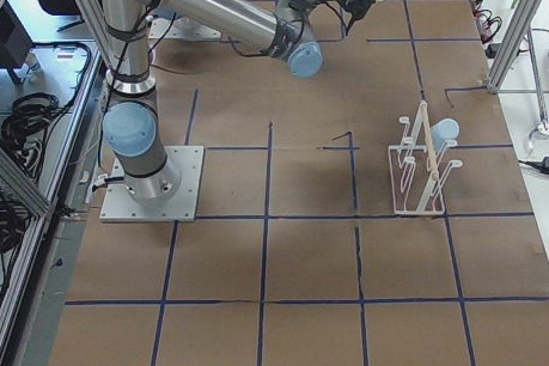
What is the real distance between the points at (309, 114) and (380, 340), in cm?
72.8
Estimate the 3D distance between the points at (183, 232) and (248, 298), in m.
0.259
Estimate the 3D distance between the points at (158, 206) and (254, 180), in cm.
26.8
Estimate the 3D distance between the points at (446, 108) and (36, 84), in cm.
219.8
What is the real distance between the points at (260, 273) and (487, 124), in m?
0.826
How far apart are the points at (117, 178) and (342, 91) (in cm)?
73.2
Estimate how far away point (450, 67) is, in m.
1.460
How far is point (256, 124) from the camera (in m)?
1.346
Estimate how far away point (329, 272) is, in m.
1.101
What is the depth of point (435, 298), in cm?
106.0
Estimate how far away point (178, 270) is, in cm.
110.7
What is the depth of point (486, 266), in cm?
110.2
